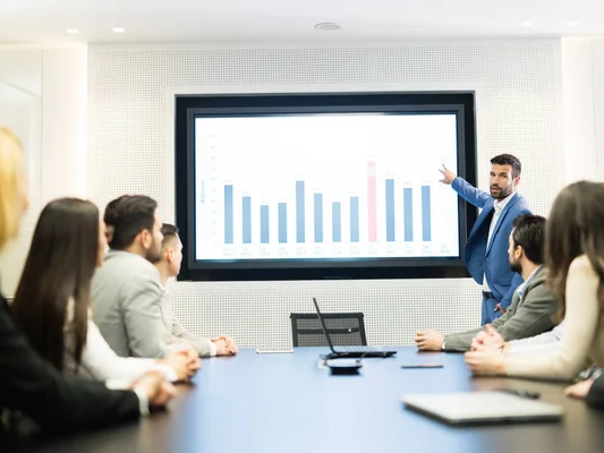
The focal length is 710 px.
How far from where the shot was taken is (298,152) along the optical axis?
5372mm

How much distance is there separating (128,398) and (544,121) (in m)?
4.55

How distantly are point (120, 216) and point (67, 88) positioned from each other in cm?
317

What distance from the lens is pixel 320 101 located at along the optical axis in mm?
5460

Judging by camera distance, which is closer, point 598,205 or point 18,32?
point 598,205

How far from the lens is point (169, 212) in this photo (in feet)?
17.2

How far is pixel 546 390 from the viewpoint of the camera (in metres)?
1.84

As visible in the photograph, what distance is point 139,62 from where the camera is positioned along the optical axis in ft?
17.6

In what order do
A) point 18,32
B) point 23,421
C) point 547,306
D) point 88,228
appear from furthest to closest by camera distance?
point 18,32
point 547,306
point 88,228
point 23,421

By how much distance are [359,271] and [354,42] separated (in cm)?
173

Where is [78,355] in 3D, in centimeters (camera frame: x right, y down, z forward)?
(-53, 31, 170)

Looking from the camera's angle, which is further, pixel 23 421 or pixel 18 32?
pixel 18 32

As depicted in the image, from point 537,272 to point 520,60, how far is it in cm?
295

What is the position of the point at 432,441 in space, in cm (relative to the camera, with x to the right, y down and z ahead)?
(23, 38, 124)

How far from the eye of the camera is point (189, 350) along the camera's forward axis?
87.6 inches

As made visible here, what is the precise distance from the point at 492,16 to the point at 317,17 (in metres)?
1.19

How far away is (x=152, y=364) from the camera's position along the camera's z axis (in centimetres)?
212

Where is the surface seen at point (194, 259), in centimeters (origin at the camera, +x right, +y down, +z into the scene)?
(-81, 25, 536)

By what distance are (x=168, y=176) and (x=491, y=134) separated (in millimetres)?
2416

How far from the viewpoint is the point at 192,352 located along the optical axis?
2.21 metres

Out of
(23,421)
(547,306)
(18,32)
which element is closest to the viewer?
(23,421)

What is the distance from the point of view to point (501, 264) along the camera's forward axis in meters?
4.48
